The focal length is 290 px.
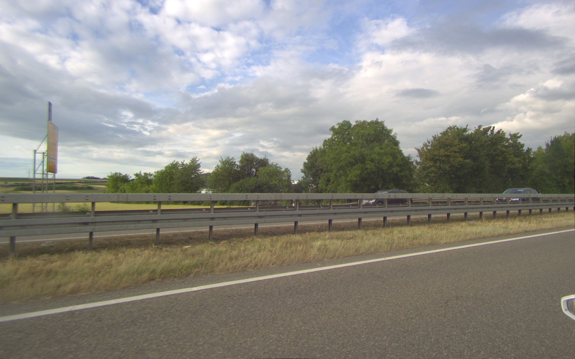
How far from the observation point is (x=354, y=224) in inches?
425

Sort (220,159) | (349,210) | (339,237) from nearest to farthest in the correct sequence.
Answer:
(339,237) < (349,210) < (220,159)

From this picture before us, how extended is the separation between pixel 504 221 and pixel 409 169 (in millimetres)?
27880

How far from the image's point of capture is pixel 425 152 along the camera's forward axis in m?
33.1

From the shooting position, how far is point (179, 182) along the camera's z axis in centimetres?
6316

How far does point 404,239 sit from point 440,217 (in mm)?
7227

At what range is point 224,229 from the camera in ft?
29.6

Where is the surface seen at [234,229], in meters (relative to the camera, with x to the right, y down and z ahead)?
(-1.70, 1.39, 9.02)

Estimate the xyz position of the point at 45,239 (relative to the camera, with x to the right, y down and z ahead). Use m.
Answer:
(-5.66, 1.29, 6.85)

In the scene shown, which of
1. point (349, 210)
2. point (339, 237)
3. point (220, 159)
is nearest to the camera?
point (339, 237)

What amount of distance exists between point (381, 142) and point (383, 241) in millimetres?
29721

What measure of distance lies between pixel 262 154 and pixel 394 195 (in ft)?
210

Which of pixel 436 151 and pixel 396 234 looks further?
pixel 436 151

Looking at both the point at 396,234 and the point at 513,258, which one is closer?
the point at 513,258

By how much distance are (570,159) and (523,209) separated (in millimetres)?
44189

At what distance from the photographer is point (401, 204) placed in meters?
12.1

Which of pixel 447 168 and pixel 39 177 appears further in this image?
pixel 447 168

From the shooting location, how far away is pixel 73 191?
6371 mm

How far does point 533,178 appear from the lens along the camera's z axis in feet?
148

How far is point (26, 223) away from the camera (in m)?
5.69

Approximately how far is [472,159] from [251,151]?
2066 inches

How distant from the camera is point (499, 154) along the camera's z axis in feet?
122

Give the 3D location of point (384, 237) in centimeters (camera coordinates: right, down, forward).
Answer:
(246, 140, 767)
